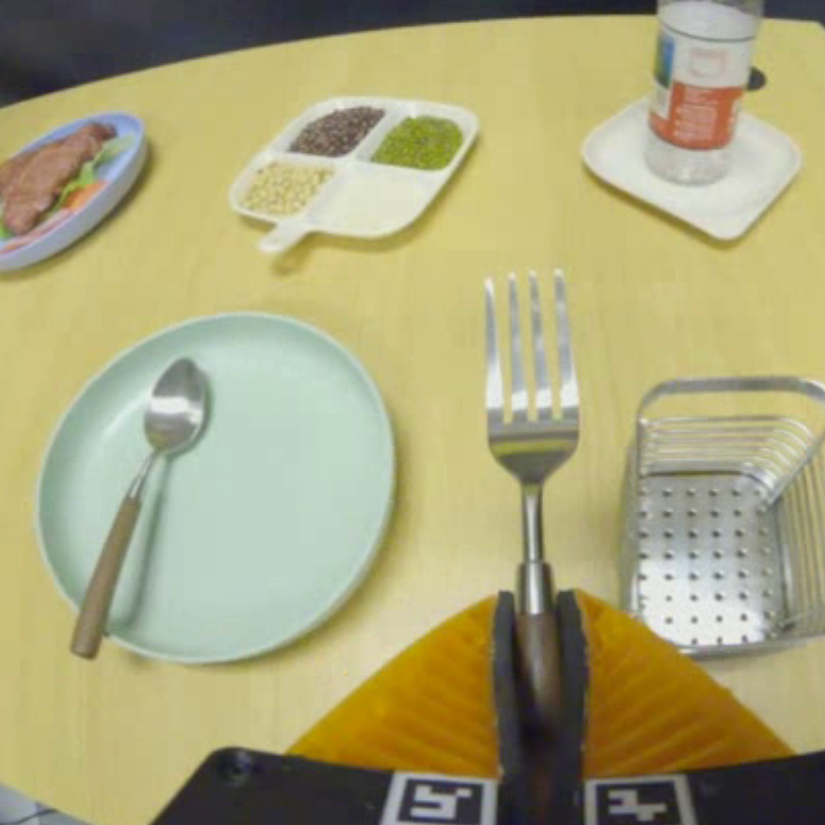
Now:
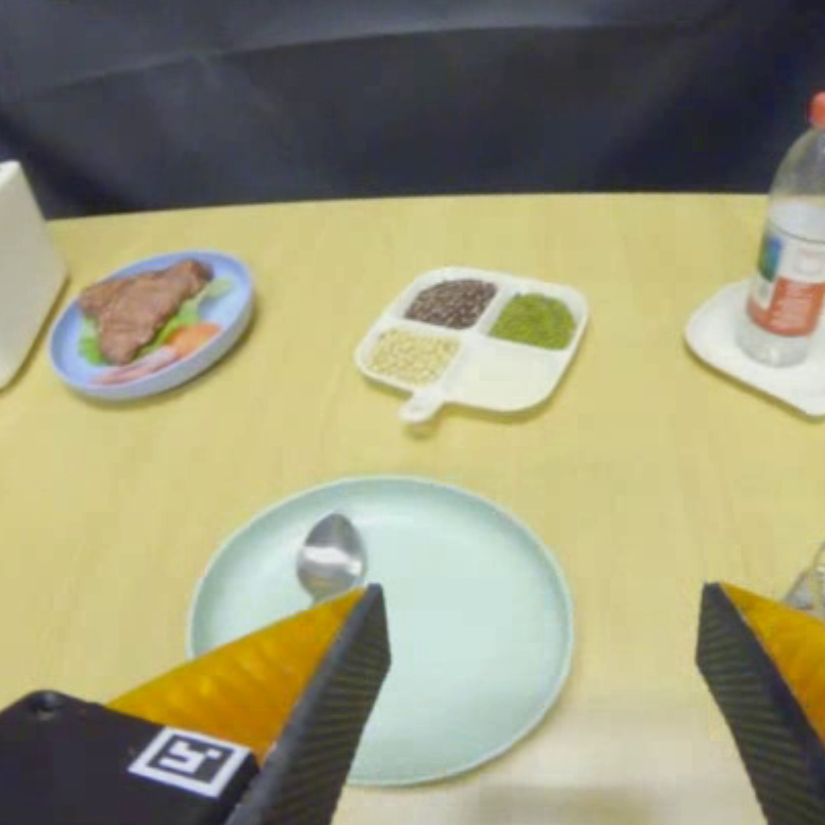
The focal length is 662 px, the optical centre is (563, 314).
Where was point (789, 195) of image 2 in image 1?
out of view
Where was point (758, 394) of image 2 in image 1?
[657, 213]
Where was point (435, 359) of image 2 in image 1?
[307, 189]
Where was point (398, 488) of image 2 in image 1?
[242, 326]
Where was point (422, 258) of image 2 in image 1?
[317, 93]
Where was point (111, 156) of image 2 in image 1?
[36, 45]
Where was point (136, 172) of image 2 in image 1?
[59, 56]
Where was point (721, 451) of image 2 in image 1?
[606, 278]
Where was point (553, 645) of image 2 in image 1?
[378, 496]
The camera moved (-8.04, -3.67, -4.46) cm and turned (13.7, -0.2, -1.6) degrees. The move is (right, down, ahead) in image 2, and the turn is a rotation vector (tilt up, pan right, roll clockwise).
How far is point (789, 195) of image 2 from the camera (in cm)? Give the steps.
Same point in image 1: out of view, so can't triangulate
Depth by eye ≈ 42.1 cm
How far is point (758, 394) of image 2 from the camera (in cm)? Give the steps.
Same point in image 1: (657, 213)
Lens distortion: too large to triangulate
Depth by eye ≈ 47.6 cm
